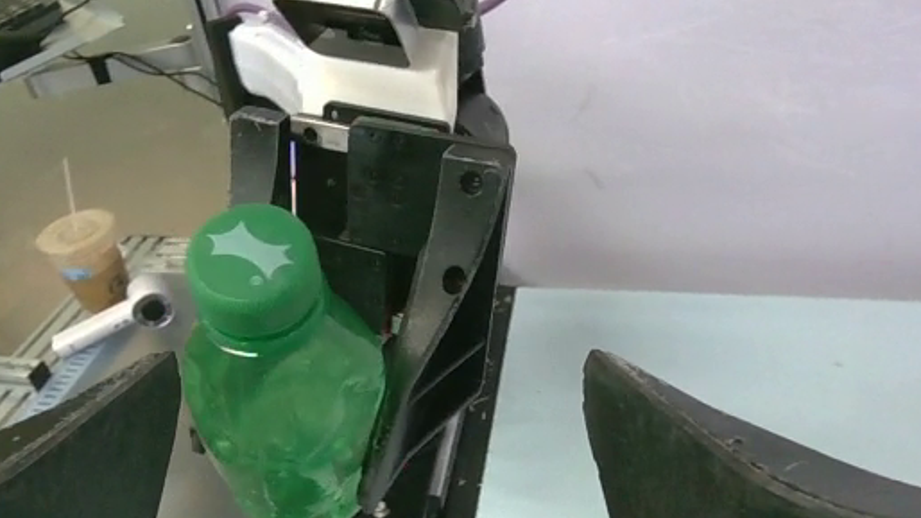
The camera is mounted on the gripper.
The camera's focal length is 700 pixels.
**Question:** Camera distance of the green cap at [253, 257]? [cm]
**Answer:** 17.1 cm

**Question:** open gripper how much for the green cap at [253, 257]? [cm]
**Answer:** 3.1 cm

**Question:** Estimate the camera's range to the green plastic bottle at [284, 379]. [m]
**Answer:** 0.184 m

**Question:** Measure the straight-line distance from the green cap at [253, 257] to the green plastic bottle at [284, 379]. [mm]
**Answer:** 34 mm

